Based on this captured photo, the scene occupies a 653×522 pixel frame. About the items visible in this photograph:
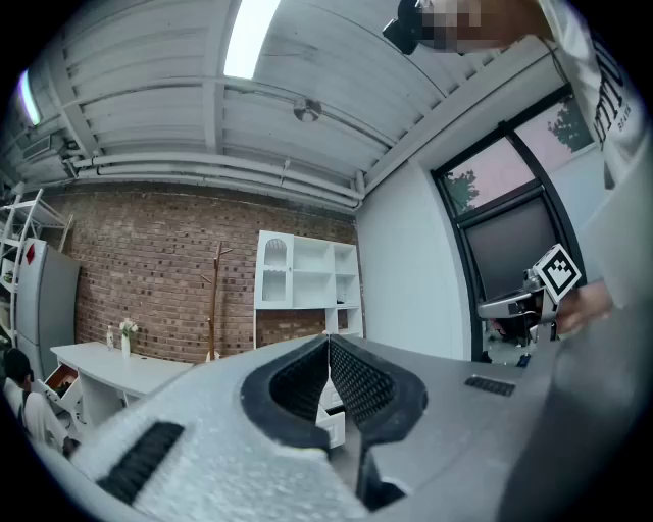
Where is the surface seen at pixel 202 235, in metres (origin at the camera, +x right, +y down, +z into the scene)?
(-1.224, -0.262, 1.264)

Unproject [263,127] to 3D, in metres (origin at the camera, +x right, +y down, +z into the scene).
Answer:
(-0.649, -1.366, 1.216)

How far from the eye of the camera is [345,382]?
0.08 metres

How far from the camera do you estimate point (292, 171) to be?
4.585 feet

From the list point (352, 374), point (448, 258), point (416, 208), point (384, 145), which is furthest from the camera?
point (384, 145)

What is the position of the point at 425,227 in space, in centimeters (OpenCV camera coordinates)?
(92.7, -31.9, 129.8)

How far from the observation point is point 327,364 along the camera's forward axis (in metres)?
0.10

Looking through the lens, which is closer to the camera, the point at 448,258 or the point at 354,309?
the point at 448,258

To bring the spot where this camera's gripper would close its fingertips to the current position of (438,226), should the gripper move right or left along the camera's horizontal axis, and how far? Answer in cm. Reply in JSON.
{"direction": "right", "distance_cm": 96.3}

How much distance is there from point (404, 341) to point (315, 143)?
2293mm

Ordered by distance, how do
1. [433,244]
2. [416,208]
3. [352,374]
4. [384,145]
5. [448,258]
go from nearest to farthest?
[352,374] < [448,258] < [433,244] < [416,208] < [384,145]

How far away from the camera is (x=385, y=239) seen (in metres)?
1.74

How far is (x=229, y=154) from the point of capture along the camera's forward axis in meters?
1.43

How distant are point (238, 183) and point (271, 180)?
1.212ft

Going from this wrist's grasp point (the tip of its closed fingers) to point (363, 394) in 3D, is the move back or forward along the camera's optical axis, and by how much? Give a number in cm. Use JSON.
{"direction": "back", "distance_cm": 4.3}

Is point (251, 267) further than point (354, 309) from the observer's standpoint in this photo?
No

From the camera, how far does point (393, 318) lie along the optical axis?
4.933ft

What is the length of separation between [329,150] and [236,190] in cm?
117.3

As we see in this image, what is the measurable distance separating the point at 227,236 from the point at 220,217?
0.23m

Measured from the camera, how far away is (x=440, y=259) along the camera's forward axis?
1.16m

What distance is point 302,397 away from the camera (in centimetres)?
7.3

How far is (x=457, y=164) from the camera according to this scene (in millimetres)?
1186

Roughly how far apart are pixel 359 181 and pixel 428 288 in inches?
59.20

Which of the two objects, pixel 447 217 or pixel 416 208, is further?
pixel 416 208

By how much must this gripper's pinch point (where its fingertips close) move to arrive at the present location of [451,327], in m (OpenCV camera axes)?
(0.963, 0.467, 0.857)

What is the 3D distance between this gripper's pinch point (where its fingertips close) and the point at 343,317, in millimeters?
1682

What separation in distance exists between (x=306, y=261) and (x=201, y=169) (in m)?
1.45
